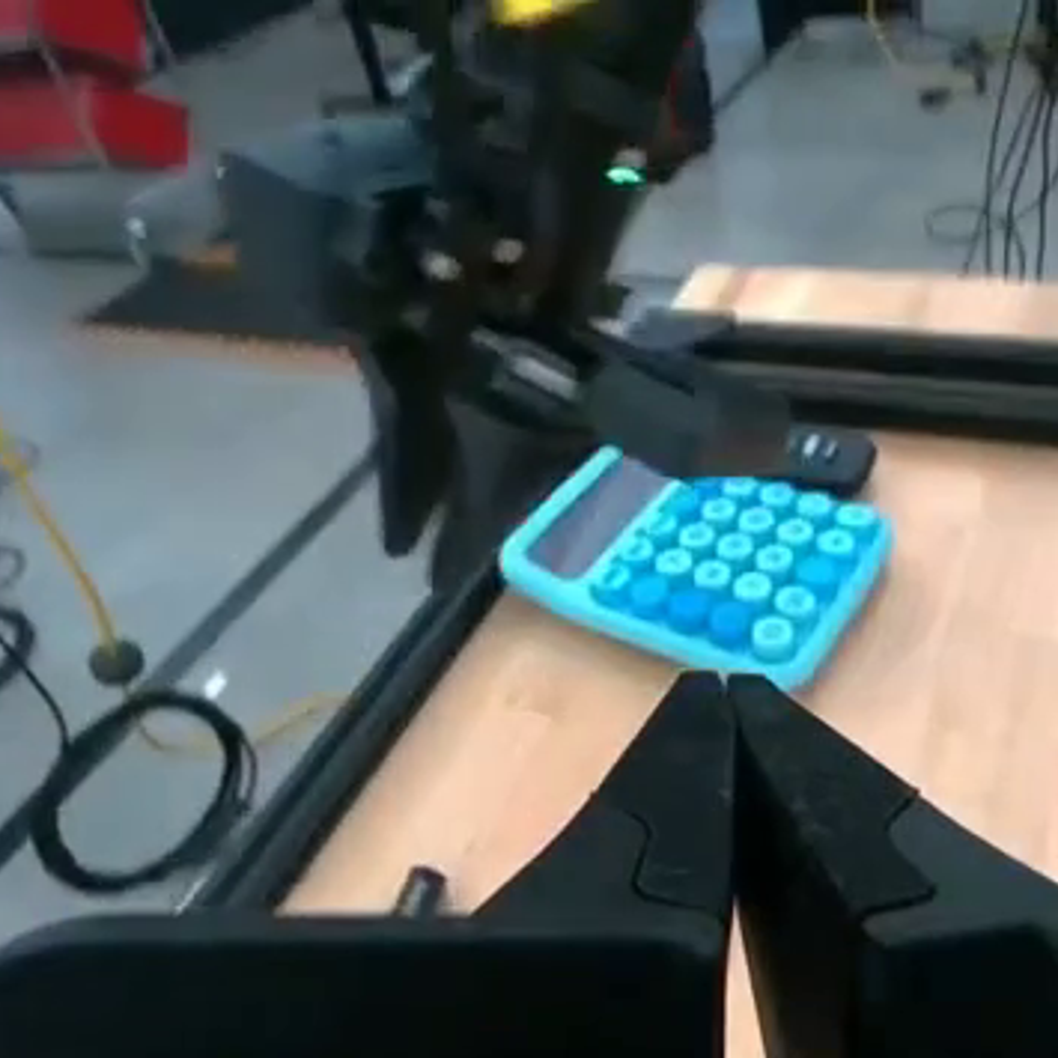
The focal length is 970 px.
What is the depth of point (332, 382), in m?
2.447
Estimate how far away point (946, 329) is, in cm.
56.8
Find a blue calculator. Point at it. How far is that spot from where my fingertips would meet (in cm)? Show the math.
Where the fingertips would meet: pixel (744, 715), depth ≈ 11.0 cm
Blue calculator: pixel (716, 570), depth ≈ 41.2 cm
Forward = object depth - fingertip depth = 41.2 - 11.0 = 30.2 cm
Right of the fingertips ≈ 1.6 cm
Down from the fingertips ≈ -0.9 cm
Total distance = sqrt(forward^2 + right^2 + down^2) = sqrt(30.2^2 + 1.6^2 + (-0.9)^2) = 30.3 cm
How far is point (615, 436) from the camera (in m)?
0.237
